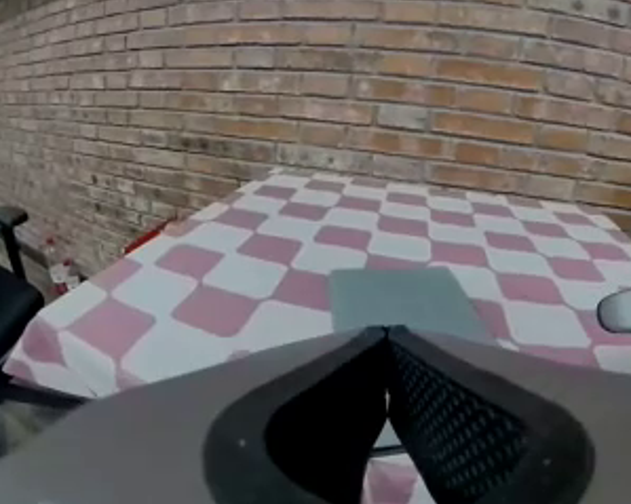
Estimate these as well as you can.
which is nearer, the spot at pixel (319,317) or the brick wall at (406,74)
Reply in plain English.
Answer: Of the brick wall at (406,74) and the spot at pixel (319,317), the one nearer the lens is the spot at pixel (319,317).
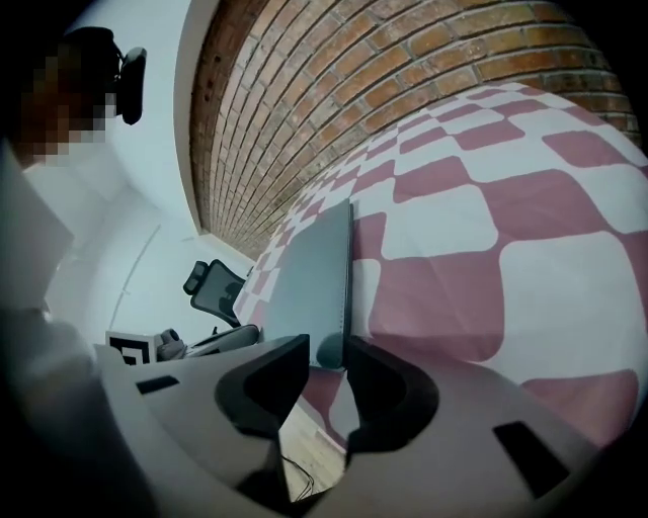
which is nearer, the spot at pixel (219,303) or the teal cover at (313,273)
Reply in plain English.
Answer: Of the teal cover at (313,273) and the spot at pixel (219,303), the one nearer the lens is the teal cover at (313,273).
